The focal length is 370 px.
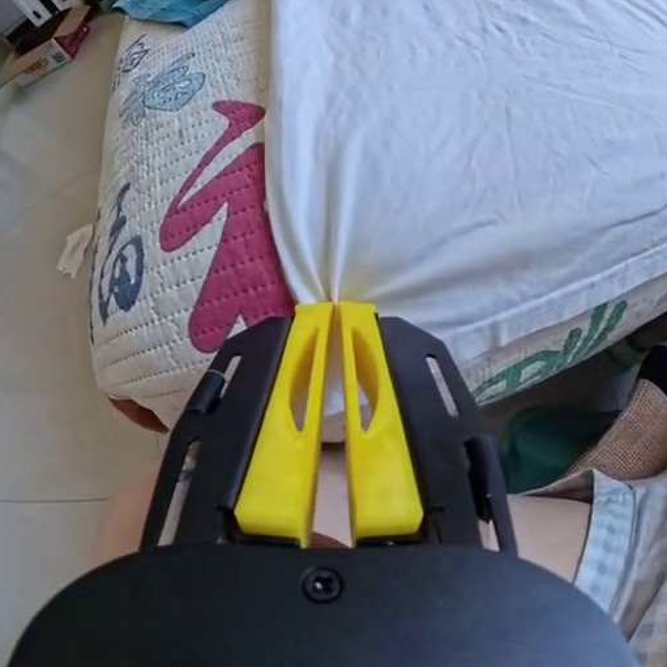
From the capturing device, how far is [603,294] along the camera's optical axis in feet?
0.646

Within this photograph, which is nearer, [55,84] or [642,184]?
[642,184]

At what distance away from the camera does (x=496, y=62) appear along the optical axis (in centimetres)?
20.2

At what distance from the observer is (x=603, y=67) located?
0.187 m

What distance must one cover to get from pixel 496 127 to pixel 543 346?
14.8cm

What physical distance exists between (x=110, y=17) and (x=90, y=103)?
67.8 cm

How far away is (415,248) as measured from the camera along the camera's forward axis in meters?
0.183

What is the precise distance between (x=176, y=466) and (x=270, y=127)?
203 mm

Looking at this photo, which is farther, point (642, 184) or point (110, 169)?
point (110, 169)

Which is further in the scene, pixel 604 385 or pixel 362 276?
pixel 604 385

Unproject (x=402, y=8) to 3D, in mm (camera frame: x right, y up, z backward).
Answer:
(59, 270, -227)

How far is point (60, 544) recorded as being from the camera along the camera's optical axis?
30.77 inches

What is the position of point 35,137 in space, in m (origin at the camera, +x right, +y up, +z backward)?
(-1.233, 0.765, -1.058)

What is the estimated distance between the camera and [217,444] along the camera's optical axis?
0.247ft

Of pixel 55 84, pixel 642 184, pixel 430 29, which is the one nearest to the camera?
pixel 642 184

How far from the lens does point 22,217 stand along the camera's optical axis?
3.222 ft

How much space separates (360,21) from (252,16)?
113 mm

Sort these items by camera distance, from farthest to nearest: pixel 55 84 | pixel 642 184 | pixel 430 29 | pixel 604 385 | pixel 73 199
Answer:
pixel 55 84 > pixel 73 199 > pixel 604 385 > pixel 430 29 > pixel 642 184

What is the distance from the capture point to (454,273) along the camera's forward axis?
0.598ft

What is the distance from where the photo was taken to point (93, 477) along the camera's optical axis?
78.8 centimetres

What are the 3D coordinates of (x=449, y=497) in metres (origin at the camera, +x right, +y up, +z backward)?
(0.022, -0.032, -0.066)

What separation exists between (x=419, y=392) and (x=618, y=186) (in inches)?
8.12

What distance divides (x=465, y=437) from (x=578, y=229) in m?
0.170
